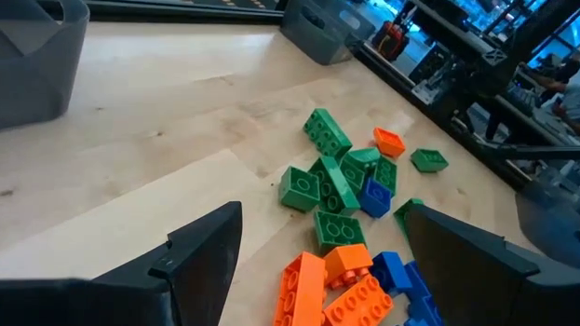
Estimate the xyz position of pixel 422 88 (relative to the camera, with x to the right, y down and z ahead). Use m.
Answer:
(0.331, -0.185, 0.747)

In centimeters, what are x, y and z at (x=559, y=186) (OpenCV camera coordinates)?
(52.8, 4.6, 57.3)

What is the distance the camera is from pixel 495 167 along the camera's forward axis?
666 millimetres

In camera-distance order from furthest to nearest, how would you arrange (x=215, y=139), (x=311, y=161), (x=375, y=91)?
(x=375, y=91)
(x=311, y=161)
(x=215, y=139)

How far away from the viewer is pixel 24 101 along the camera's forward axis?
0.200m

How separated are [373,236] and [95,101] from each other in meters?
0.294

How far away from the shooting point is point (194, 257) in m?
0.068

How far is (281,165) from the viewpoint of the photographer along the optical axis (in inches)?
12.77

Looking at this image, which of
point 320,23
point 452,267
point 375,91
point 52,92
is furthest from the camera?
point 375,91

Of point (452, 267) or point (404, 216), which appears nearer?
point (452, 267)

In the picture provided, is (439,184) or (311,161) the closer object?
(311,161)

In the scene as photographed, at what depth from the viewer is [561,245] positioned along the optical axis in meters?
0.490

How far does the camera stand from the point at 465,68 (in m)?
0.640

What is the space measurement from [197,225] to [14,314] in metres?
0.048

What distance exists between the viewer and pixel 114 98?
0.274 meters

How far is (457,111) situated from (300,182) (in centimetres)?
56.4

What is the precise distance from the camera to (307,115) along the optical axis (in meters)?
0.429

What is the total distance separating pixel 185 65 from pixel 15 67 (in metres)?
0.198

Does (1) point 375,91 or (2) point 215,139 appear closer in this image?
(2) point 215,139

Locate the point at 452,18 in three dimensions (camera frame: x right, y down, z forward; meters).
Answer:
(0.614, -0.545, 1.122)

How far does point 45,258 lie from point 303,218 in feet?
0.625

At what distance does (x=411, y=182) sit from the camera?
0.443 m

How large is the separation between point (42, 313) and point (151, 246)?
181 mm
